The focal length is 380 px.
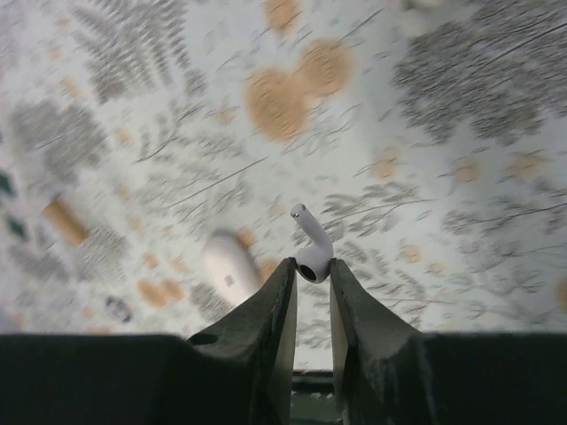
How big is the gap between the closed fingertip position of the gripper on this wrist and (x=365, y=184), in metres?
0.107

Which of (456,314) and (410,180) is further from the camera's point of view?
(456,314)

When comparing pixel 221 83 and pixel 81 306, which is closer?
pixel 221 83

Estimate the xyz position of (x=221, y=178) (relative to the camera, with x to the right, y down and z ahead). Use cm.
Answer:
(-4.7, -2.6, 29.9)

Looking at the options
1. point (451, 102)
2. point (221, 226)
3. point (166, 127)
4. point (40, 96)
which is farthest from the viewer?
point (40, 96)

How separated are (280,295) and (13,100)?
0.394m

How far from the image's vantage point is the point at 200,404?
0.039 metres

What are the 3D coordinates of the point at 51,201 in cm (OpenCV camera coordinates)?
(-24.5, -1.2, 42.6)

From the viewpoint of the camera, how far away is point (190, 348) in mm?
36

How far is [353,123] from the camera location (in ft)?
0.735

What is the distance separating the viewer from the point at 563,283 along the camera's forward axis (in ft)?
0.685

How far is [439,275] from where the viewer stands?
0.247 metres

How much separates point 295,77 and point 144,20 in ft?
0.373

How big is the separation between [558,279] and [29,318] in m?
0.771

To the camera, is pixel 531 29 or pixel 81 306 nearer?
pixel 531 29

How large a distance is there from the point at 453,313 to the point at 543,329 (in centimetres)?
5.5

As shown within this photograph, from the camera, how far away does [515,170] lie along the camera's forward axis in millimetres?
192

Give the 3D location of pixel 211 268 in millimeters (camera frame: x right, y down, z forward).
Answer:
(-59, 46, 322)

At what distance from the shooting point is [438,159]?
0.690 feet

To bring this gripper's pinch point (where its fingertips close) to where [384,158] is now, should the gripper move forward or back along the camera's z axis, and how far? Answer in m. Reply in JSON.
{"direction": "forward", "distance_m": 0.077}

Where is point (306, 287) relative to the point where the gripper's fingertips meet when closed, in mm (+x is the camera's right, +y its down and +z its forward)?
(7, 42, 166)

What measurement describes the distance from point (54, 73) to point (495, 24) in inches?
13.01

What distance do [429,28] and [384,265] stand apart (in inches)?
5.98

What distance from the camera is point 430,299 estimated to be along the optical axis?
0.855ft

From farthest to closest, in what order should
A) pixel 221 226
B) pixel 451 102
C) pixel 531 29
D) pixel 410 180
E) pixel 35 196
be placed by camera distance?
1. pixel 35 196
2. pixel 221 226
3. pixel 410 180
4. pixel 451 102
5. pixel 531 29

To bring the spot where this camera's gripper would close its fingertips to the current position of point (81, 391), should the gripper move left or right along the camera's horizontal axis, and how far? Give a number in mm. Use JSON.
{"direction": "left", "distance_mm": 28}

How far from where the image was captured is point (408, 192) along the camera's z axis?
0.229 m
